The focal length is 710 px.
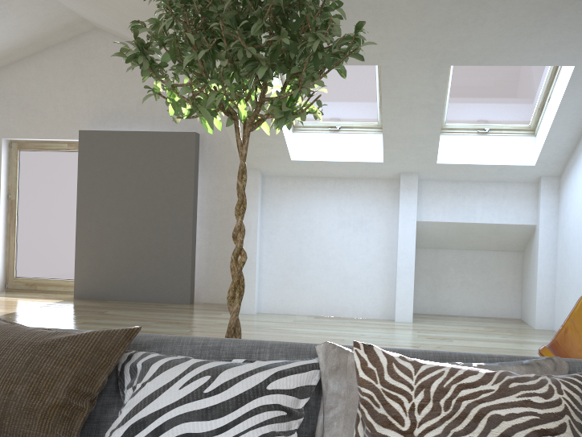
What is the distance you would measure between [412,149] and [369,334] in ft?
6.77

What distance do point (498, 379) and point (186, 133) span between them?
322 inches

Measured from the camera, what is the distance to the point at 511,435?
4.64 ft

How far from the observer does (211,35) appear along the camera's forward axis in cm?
225

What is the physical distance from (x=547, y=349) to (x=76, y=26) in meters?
8.12

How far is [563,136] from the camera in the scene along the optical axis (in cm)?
714

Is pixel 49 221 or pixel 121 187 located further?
pixel 49 221

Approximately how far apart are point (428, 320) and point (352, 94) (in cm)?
283

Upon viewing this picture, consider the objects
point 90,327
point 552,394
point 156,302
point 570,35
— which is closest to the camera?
point 552,394

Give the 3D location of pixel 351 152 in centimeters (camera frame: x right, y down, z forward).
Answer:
(69, -74, 808)

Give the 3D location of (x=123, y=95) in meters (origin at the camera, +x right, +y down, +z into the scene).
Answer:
(-2.28, -1.67, 9.83)

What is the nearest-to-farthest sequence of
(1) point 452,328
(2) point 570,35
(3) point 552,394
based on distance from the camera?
(3) point 552,394, (2) point 570,35, (1) point 452,328

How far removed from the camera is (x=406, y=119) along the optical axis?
23.4 ft

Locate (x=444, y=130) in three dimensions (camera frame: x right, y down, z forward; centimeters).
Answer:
(171, -97, 792)

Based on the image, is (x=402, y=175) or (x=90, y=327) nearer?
(x=90, y=327)

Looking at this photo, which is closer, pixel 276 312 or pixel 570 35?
pixel 570 35

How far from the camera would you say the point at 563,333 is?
146 inches

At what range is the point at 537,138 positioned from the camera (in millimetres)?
7688

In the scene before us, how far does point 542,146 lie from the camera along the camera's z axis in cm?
739

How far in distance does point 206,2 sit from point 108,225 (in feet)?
24.1

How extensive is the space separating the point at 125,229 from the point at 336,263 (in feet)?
9.57

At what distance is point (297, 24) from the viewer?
2.14 meters

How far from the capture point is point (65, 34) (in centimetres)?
977
